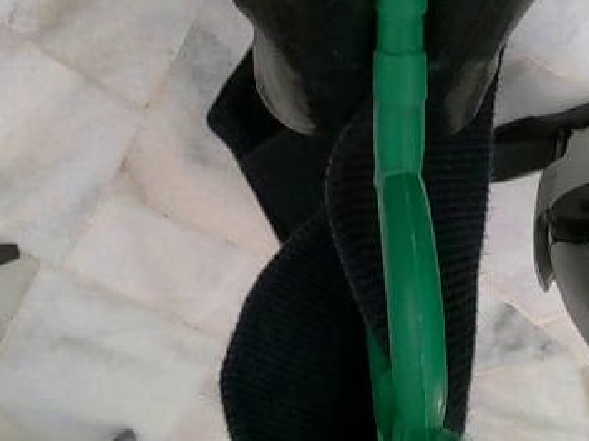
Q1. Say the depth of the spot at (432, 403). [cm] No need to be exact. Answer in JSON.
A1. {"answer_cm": 8}

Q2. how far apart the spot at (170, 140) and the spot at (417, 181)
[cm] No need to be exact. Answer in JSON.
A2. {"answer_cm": 78}

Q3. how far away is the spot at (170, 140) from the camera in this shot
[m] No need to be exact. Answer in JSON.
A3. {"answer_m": 0.83}

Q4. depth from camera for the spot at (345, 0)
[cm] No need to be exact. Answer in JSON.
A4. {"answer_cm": 6}

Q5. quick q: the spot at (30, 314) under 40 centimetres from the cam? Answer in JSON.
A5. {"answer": false}

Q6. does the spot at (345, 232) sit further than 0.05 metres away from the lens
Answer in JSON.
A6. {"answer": true}

